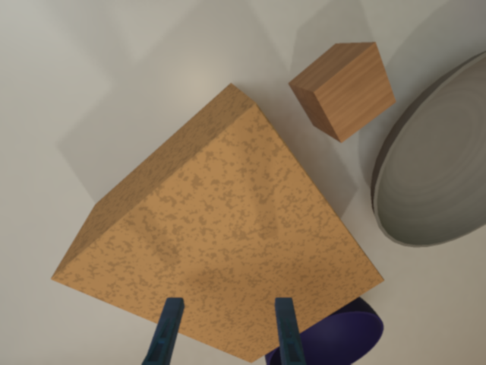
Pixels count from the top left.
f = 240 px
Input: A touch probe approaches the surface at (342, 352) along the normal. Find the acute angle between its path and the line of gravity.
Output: 82 deg.
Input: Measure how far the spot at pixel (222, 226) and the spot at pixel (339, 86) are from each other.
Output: 105 mm.
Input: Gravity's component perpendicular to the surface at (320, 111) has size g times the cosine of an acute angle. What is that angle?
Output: 89 deg.
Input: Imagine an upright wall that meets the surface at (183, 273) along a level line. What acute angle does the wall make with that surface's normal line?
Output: 0 deg.
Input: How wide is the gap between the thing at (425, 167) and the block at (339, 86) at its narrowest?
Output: 18 mm.
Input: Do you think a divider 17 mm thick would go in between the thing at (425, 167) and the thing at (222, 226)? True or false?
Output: True.
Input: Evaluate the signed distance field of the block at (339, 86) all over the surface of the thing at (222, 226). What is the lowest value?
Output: 32 mm.
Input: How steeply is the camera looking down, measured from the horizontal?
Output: 58 deg.
